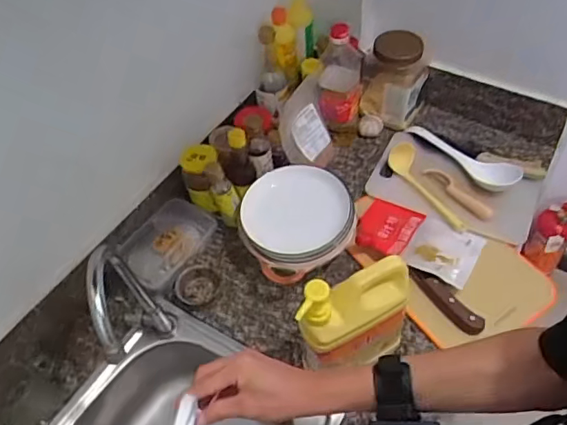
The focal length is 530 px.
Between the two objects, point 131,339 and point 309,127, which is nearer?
point 131,339

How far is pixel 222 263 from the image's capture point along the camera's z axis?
0.933 metres

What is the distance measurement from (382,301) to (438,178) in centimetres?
43.0

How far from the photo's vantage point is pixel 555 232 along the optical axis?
1591 mm

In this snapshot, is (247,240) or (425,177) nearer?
(247,240)

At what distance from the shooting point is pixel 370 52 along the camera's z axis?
1.076m

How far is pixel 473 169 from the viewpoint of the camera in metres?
1.022

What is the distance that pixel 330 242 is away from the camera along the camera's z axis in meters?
0.831

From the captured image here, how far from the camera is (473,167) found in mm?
1025

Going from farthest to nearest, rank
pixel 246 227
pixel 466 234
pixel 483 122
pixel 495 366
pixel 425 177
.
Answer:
1. pixel 483 122
2. pixel 425 177
3. pixel 466 234
4. pixel 246 227
5. pixel 495 366

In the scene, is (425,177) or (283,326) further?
(425,177)

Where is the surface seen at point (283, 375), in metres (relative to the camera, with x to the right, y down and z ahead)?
(0.000, 0.163, 0.526)

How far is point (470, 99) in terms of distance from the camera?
112.6 centimetres

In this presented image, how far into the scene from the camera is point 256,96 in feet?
3.327

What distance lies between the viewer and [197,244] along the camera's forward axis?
93.0 centimetres

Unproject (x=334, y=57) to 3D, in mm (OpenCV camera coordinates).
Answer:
(104, -317, 1076)

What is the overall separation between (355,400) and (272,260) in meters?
0.347

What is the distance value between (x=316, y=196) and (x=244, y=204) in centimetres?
12.0

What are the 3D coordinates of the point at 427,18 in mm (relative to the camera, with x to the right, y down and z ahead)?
(352, -475, 1286)

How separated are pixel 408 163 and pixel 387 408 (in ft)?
1.998

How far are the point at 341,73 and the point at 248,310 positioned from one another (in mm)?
484

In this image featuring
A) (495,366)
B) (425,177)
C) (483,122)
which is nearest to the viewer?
(495,366)

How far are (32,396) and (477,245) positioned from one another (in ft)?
2.468
